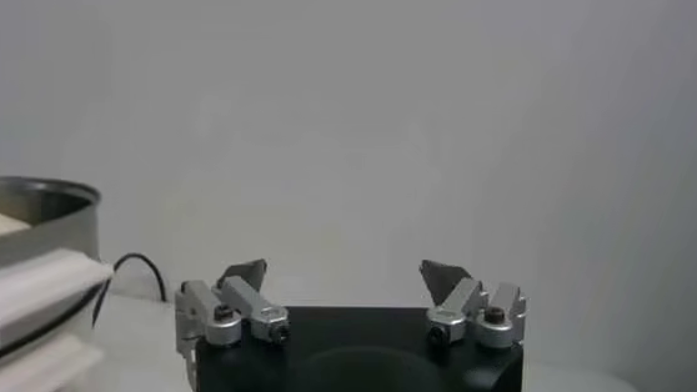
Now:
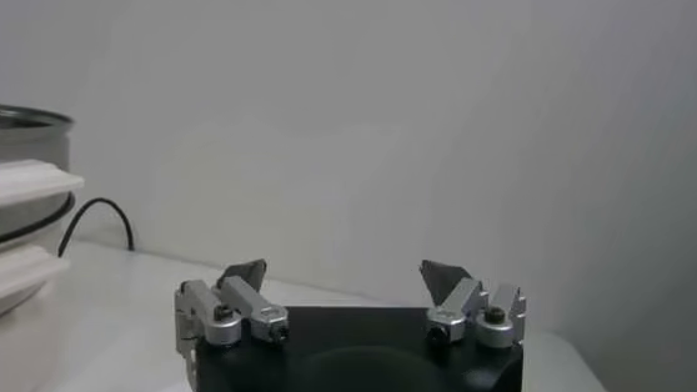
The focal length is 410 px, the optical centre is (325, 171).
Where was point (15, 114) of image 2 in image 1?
[45, 187]
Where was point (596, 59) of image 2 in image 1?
[633, 84]
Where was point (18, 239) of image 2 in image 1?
[51, 332]
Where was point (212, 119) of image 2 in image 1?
[237, 168]
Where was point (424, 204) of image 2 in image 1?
[459, 243]
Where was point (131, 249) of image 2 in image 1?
[163, 299]
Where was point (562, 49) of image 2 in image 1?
[595, 76]
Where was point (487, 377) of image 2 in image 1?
on the gripper
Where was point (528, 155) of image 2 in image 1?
[568, 188]
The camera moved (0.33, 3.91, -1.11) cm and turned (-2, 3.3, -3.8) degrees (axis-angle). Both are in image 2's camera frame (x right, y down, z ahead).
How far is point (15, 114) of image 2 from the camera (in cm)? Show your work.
Same point in image 1: (45, 187)
Lens distortion: small
Corrected for the turn = (45, 187) rotated by (2, -3.3, 3.8) degrees = (9, 153)
Parallax in y = 153 - 114 = 39 px
Pixels from centre = 153 - 171 = -18 px
Depth = (focal length * move down - pixels from centre * move ahead) / parallax = (410 * 3.91 - (-18) * (-1.11)) / 39 = (1603.1 - 19.98) / 39 = 1583.12 / 39 = 40.6 cm
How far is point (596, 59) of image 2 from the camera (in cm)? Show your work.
Same point in image 1: (633, 84)
Lens distortion: small
Corrected for the turn = (633, 84) rotated by (2, -3.3, 3.8) degrees = (605, 92)
Parallax in y = 92 - 59 = 33 px
Pixels from centre = 92 - 171 = -79 px
Depth = (focal length * move down - pixels from centre * move ahead) / parallax = (410 * 3.91 - (-79) * (-1.11)) / 33 = (1603.1 - 87.69) / 33 = 1515.41 / 33 = 45.9 cm
